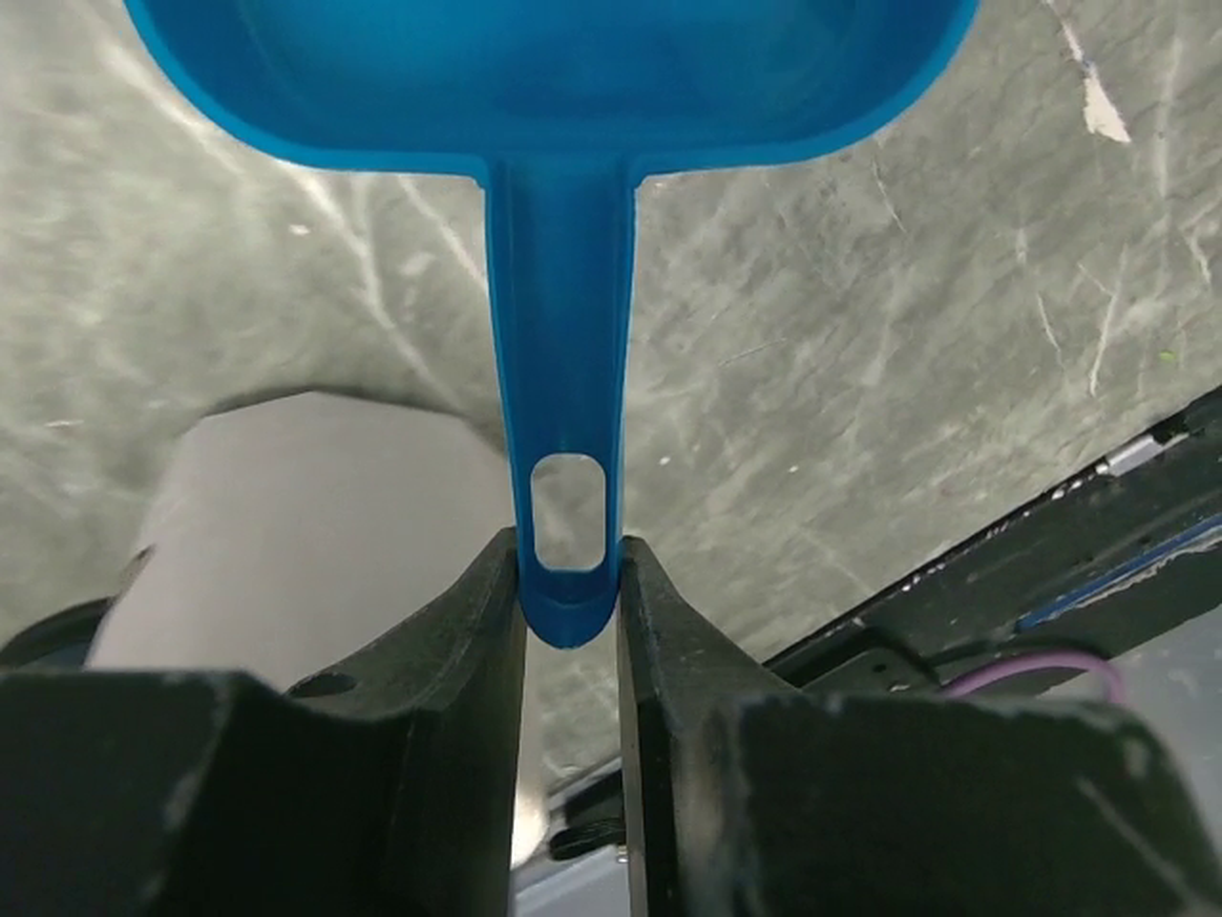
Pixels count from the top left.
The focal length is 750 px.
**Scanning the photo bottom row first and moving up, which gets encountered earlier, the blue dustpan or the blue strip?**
The blue strip.

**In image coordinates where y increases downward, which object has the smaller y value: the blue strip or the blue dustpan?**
The blue dustpan.

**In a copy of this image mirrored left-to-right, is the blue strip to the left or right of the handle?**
Left.

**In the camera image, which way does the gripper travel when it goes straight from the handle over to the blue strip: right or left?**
Right.

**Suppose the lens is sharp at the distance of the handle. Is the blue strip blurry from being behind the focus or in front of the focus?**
Behind the focus.

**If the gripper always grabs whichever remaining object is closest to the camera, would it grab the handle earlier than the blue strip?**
Yes.

